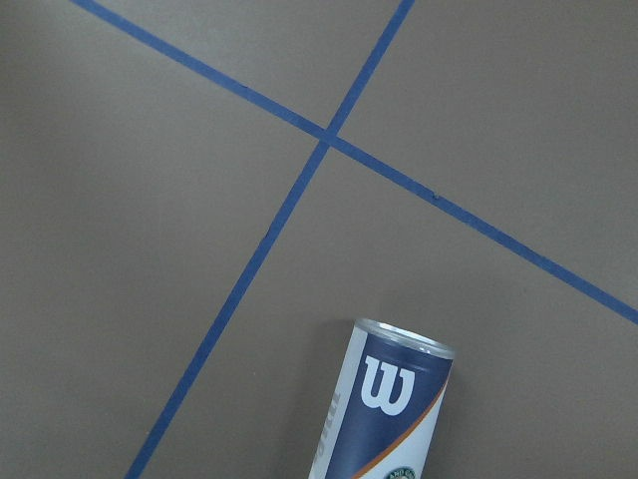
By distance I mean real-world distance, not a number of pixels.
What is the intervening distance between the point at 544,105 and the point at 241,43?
265 mm

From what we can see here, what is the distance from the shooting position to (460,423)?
375mm

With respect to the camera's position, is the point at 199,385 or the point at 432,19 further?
the point at 432,19

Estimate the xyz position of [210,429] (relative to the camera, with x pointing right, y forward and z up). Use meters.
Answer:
(-0.087, 0.371, -0.151)

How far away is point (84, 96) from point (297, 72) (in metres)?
0.18

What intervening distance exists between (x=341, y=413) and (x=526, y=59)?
0.33 m

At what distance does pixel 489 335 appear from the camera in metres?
0.38

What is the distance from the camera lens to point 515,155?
0.39 m

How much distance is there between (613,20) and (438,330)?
12.38 inches

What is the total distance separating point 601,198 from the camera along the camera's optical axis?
39.2 cm

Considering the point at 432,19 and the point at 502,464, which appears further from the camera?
the point at 432,19

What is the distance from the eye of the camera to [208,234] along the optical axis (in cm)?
38.2

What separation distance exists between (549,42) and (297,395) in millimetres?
371

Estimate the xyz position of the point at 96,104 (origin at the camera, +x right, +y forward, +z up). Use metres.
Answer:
(-0.187, 0.387, 0.115)

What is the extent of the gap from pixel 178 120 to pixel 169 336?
17.9cm

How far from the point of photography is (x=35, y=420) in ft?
1.21

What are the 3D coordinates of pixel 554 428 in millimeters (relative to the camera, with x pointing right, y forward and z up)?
(192, 376, -153)

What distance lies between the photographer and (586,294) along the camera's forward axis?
386 millimetres

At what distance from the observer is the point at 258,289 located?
1.245ft

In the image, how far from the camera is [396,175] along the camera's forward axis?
0.39 meters
